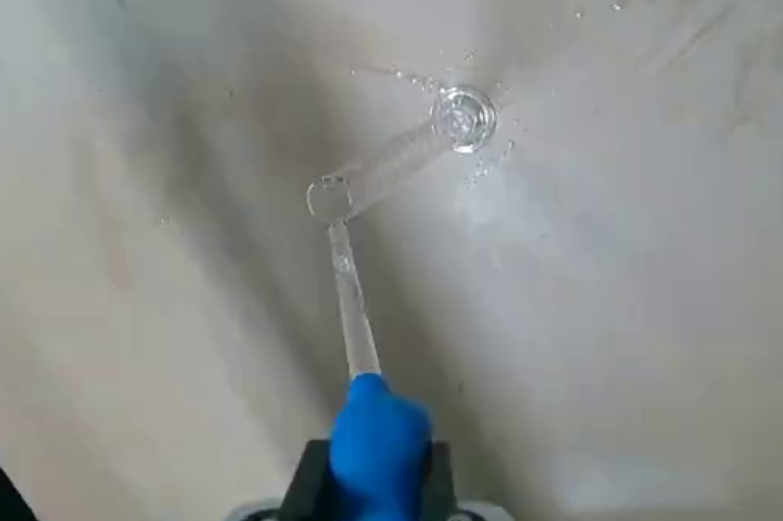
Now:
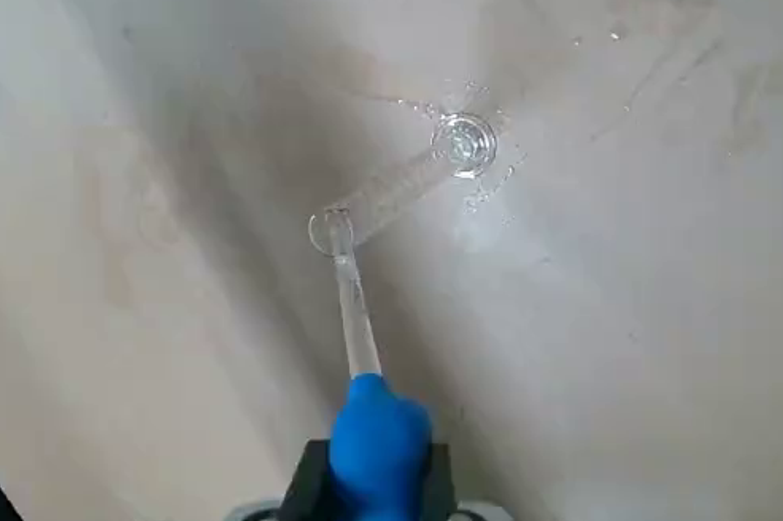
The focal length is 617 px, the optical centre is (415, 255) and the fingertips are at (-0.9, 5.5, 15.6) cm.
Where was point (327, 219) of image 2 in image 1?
[326, 190]
